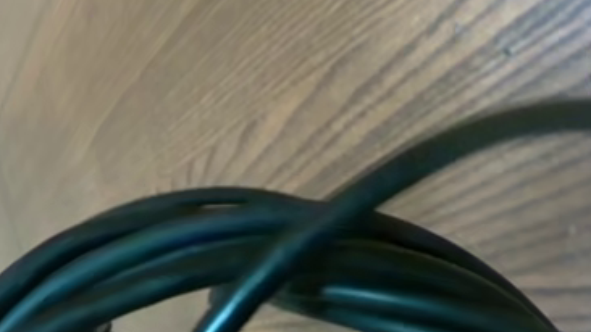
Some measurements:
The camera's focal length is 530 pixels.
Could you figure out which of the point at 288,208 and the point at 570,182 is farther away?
the point at 570,182

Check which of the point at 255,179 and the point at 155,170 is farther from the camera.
the point at 155,170

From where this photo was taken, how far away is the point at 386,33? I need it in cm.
24.4 centimeters

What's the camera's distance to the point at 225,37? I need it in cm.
32.9 centimeters

